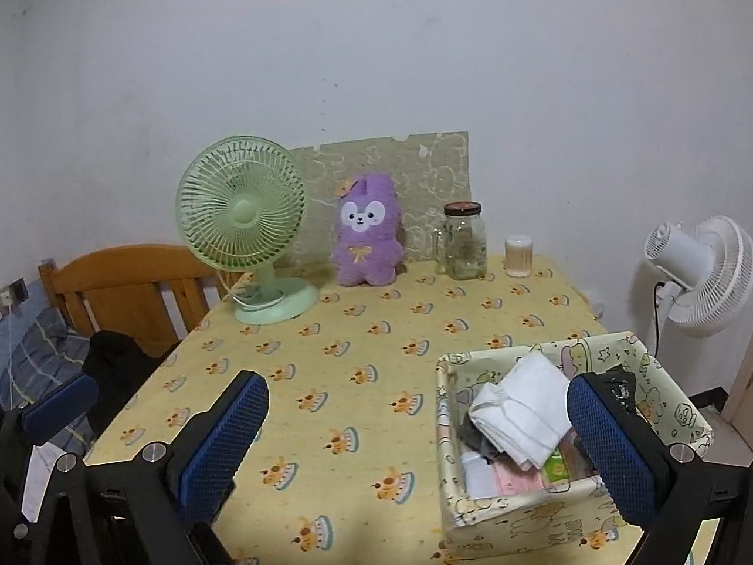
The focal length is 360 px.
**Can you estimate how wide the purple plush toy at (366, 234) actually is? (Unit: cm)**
Around 12.1 cm

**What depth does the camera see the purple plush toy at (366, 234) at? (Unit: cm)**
Around 68.0 cm

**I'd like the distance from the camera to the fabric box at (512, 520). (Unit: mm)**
Around 175 mm

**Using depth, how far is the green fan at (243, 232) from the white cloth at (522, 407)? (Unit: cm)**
Around 44.6 cm

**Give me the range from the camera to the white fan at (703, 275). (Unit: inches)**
Around 23.6 in

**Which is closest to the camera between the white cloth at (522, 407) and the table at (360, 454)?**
The white cloth

